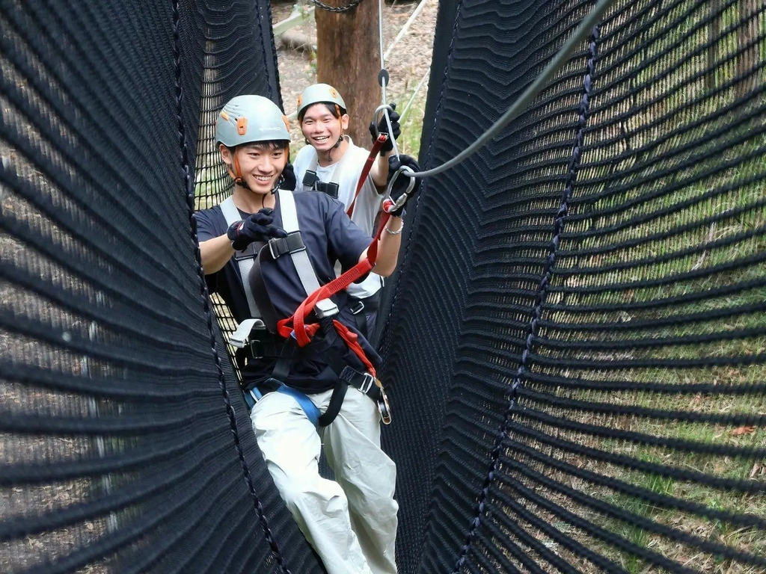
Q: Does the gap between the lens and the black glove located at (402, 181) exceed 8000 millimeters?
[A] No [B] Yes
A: A
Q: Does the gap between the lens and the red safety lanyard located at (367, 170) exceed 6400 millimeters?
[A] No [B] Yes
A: A
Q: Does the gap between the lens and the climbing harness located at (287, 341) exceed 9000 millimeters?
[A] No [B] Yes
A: A
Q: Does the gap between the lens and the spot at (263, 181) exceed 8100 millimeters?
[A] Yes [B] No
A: B
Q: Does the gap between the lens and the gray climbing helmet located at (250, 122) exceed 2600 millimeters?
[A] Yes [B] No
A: A
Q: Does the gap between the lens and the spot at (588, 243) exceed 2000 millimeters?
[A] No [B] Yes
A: B
